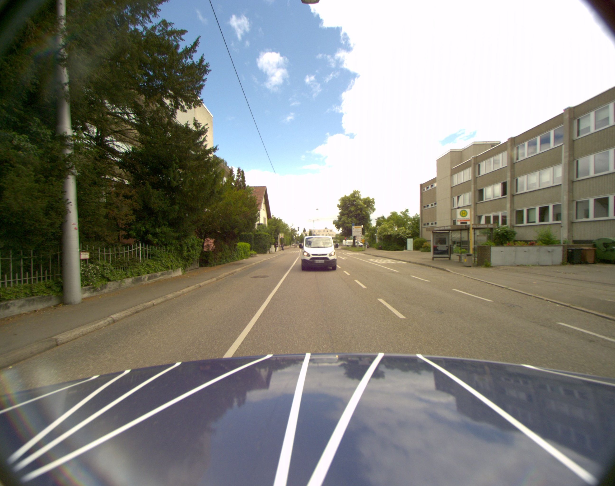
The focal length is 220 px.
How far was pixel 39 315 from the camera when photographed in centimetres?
488

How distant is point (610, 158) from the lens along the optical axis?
1505 centimetres

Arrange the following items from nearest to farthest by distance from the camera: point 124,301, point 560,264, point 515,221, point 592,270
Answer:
point 124,301 → point 592,270 → point 560,264 → point 515,221

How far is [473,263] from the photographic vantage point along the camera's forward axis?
1220 cm

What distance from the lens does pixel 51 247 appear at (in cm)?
539

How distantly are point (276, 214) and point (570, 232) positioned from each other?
145 feet

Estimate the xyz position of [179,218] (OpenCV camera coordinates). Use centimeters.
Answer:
(-577, -118, 963)

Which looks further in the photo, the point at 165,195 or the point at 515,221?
the point at 515,221

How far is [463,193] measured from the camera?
29500 millimetres

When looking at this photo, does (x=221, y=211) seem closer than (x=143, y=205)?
No

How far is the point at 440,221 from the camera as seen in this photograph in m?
34.4

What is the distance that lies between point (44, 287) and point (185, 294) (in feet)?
10.1

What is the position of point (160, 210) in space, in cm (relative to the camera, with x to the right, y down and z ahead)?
(-561, -131, 821)

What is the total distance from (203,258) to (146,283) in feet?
17.0

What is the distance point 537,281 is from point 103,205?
14748 millimetres

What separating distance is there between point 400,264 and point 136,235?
47.7 ft

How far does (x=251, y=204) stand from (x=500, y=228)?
2370cm

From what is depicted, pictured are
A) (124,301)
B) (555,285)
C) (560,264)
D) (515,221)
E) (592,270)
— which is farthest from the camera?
(515,221)

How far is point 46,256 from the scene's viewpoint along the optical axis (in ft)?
16.8

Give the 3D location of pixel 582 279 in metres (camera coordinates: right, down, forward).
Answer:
(9.91, 1.23, 7.82)

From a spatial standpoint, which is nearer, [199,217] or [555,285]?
[555,285]

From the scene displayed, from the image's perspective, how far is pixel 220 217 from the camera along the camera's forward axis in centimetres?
1418

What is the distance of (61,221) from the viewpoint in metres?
5.04
